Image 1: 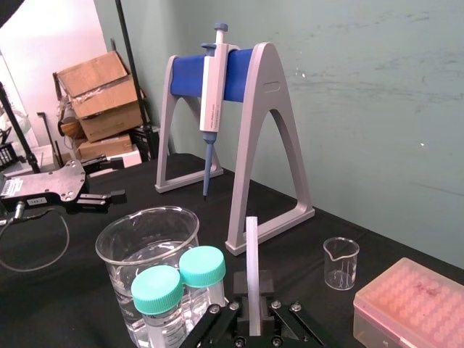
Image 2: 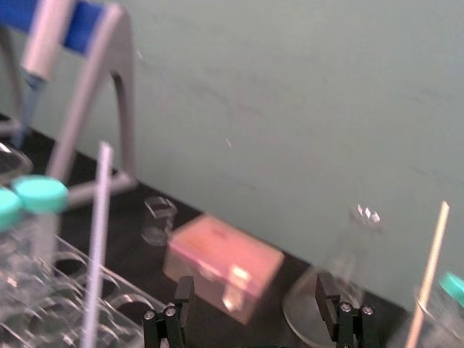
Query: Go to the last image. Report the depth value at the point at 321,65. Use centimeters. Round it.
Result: Looks like 65 centimeters.
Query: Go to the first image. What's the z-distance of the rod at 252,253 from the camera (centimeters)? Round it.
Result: Maybe 16 centimeters.
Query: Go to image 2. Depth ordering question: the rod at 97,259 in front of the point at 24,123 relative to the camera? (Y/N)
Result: Y
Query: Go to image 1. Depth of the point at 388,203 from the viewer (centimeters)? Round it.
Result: I'd estimate 68 centimeters.
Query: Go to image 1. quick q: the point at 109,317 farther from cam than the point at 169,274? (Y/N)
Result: Y
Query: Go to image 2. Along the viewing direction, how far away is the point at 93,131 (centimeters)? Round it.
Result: Approximately 95 centimeters.
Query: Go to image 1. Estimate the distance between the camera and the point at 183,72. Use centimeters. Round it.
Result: Close to 53 centimeters.
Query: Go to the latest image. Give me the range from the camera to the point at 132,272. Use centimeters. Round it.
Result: Depth: 36 centimeters.
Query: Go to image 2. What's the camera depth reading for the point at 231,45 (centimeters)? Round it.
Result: Estimated at 72 centimeters.
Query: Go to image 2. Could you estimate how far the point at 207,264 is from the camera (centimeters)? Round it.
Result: That's 33 centimeters.
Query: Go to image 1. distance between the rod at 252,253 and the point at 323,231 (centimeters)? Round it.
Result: Roughly 31 centimeters.
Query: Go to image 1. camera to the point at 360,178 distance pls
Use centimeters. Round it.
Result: Somewhere near 73 centimeters.
